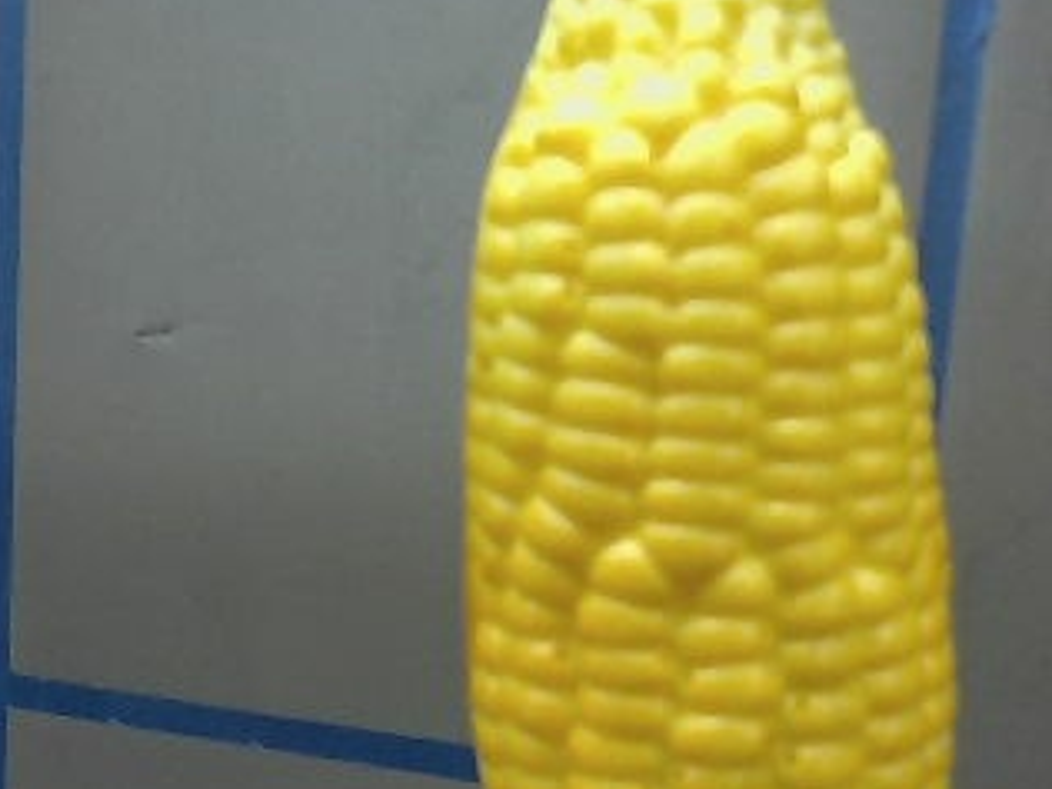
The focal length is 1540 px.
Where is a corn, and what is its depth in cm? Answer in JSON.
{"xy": [704, 517], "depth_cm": 12.2}
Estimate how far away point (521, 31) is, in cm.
36.5
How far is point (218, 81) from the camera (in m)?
0.383
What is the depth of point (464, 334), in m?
0.377
